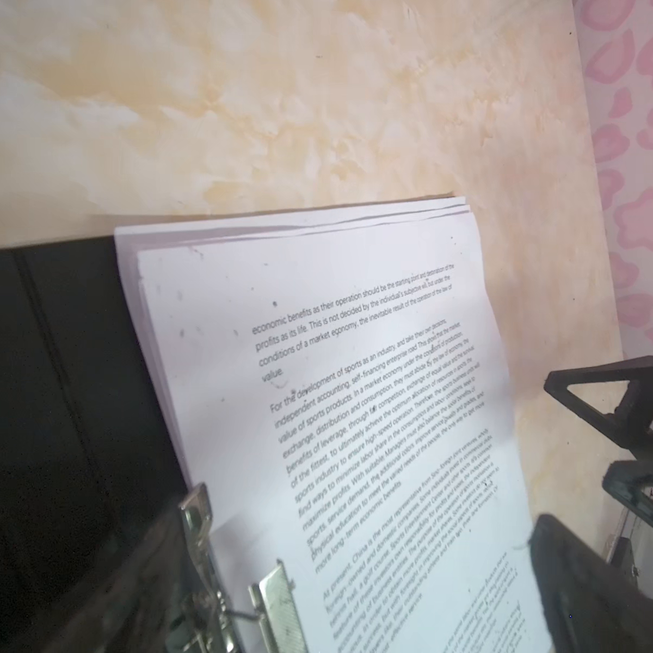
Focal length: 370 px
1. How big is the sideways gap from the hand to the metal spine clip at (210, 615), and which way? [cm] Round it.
4 centimetres left.
